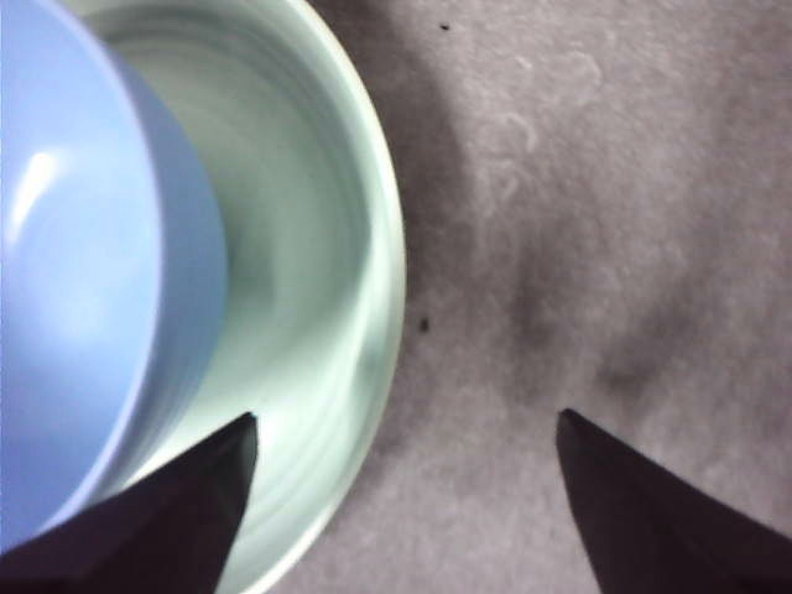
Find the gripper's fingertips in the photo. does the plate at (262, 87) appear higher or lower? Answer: Higher.
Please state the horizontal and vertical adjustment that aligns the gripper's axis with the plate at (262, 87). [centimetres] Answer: 4.4 centimetres to the left, then 7.0 centimetres up.
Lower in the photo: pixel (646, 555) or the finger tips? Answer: Pixel (646, 555).
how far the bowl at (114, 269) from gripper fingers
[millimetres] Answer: 108 millimetres.
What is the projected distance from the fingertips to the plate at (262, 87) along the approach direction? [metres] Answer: 0.076 metres.
